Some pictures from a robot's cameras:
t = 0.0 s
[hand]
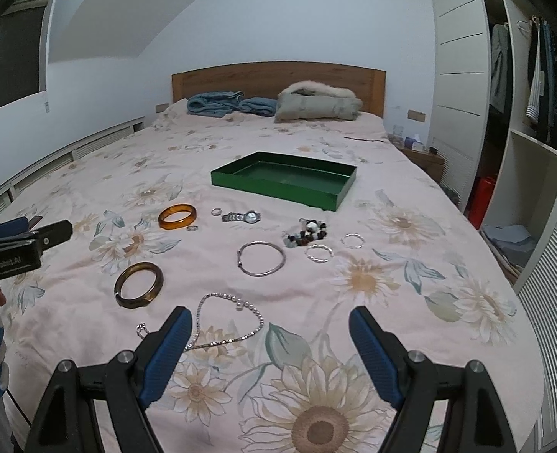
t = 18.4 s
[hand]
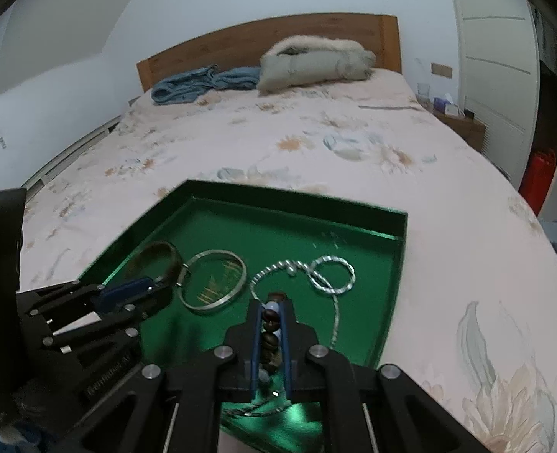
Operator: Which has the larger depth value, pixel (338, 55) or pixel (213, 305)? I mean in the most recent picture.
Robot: Pixel (338, 55).
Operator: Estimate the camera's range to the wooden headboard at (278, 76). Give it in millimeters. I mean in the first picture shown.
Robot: 1629 mm.
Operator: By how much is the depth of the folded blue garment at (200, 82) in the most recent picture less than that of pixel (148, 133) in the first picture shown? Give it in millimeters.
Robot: 273 mm.
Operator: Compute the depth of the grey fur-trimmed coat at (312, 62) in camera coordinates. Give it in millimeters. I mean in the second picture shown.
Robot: 832 mm.
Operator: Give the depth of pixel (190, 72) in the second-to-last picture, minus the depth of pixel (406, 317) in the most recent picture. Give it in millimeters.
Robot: 1548 mm.
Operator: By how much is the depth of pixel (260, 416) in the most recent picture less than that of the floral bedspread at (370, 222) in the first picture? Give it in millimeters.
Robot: 284 mm.
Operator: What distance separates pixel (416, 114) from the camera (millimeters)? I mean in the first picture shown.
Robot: 1593 mm.
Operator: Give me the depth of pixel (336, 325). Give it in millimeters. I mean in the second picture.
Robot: 159 mm.
